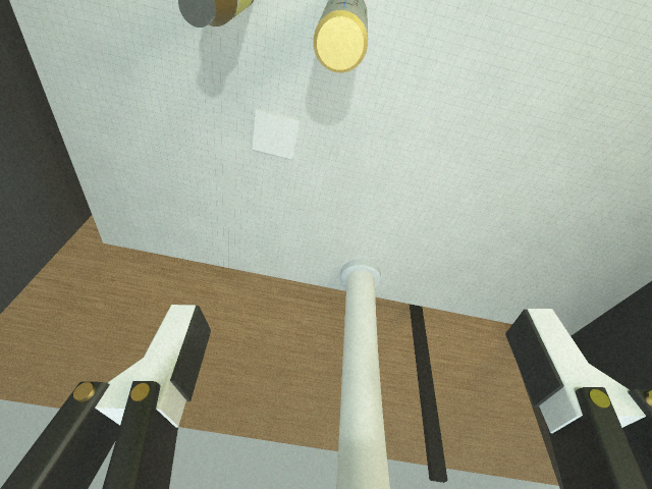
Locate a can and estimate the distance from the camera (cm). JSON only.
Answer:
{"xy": [341, 35], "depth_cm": 31.1}

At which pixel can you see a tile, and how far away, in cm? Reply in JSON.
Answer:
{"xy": [275, 133], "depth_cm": 52.5}

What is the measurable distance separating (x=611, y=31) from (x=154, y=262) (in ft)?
6.298

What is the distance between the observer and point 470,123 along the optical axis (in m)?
0.493

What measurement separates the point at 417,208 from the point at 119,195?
1.886 ft

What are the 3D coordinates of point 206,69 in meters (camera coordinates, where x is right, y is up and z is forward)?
(-0.171, 0.249, 0.471)

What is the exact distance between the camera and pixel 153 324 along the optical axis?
2.265m

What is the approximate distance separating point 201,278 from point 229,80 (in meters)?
1.548

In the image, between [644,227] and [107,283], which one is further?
[107,283]

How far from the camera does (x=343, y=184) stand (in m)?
0.588

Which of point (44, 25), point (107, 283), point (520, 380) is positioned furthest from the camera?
point (520, 380)

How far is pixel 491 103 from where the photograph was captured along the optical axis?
0.470m

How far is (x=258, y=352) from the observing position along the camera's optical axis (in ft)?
7.970

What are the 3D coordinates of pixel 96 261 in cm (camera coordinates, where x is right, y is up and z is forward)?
(-126.9, -9.3, 182.7)

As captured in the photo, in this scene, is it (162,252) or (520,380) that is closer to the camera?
(162,252)

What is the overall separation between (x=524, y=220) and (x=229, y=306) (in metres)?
1.761

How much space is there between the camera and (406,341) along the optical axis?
7.038 feet

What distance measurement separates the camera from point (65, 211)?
0.725 meters

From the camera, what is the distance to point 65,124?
0.551 metres
